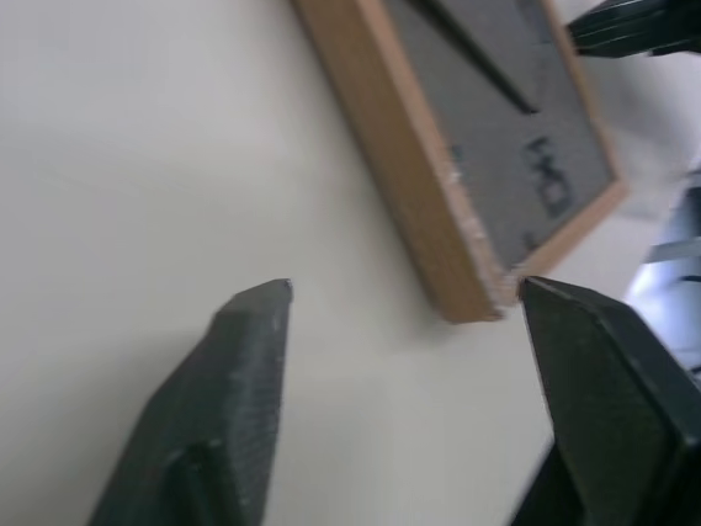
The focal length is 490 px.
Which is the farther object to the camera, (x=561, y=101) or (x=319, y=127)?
(x=561, y=101)

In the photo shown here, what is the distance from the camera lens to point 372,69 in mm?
136

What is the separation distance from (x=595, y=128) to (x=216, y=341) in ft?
0.673

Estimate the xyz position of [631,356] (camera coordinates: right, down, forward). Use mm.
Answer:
(38, 13, 65)

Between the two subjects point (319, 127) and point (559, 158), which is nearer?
point (319, 127)

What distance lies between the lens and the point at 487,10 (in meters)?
0.175

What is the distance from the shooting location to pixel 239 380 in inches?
2.56

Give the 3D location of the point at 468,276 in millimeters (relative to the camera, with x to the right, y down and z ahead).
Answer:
(34, 4, 139)

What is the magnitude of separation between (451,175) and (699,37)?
19.4 centimetres

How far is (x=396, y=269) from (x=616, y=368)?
8.5 cm

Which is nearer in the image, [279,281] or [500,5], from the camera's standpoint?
[279,281]

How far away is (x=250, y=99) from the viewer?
0.415 feet

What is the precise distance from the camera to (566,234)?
18.2 centimetres

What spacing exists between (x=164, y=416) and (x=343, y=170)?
0.095m

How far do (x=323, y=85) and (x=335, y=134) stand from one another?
15 mm

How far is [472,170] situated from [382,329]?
5.7 centimetres

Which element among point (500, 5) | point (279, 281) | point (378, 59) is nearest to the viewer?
point (279, 281)

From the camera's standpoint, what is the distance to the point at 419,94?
0.454 feet

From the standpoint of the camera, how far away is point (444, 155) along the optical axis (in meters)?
0.139

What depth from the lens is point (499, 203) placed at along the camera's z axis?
0.513 ft

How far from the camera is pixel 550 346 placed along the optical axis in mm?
88

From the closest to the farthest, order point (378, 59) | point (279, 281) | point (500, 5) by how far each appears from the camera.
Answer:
point (279, 281)
point (378, 59)
point (500, 5)

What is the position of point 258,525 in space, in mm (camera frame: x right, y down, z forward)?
(-14, 40, 73)
